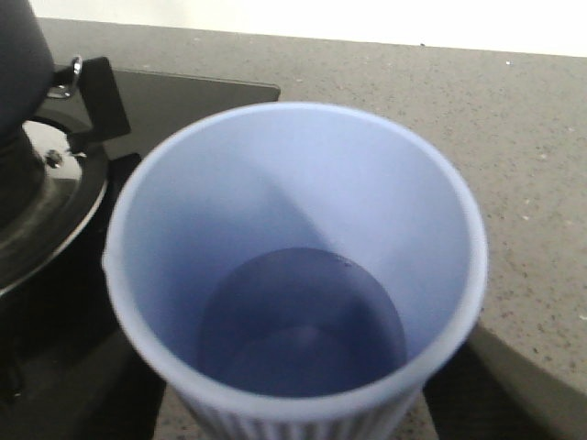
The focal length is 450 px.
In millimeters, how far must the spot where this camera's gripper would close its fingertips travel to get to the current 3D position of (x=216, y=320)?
38

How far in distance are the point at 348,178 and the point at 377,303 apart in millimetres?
42

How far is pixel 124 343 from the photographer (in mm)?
91

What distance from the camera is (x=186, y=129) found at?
0.433ft

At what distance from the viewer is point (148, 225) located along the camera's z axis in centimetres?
10.9

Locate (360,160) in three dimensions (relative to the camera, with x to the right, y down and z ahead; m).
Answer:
(0.021, -0.016, 0.146)

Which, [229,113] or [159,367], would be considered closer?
[159,367]

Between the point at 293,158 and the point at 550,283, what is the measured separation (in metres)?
0.14

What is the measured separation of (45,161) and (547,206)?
0.942 feet

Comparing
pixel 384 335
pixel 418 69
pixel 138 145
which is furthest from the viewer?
pixel 418 69

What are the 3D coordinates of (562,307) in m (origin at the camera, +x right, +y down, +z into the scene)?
(0.119, 0.044, 0.203)

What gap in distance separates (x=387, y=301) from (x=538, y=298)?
107 millimetres

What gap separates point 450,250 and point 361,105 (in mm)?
245

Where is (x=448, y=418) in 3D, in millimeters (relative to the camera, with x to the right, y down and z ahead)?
(32, 44, 96)

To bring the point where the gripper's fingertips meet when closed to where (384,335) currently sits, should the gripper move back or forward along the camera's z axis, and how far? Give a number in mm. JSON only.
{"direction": "forward", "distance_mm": 23}

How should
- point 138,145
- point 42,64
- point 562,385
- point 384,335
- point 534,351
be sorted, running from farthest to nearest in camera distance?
point 138,145
point 42,64
point 534,351
point 384,335
point 562,385

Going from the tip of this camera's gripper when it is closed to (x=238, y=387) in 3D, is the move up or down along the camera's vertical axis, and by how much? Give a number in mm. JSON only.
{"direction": "down", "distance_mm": 24}

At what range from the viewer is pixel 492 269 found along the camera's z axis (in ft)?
0.72

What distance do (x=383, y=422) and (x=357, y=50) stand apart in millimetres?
373

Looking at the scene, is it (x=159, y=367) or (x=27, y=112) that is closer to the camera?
(x=159, y=367)

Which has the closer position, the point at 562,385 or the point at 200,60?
the point at 562,385

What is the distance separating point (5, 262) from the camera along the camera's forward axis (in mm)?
212

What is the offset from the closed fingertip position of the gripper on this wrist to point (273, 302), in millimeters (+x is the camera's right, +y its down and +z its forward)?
(-9, 0, 37)

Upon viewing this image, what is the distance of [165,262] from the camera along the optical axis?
117mm

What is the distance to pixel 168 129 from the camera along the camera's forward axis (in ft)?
1.00

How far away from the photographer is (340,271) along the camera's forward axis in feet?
0.50

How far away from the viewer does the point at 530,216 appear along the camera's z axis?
0.809 ft
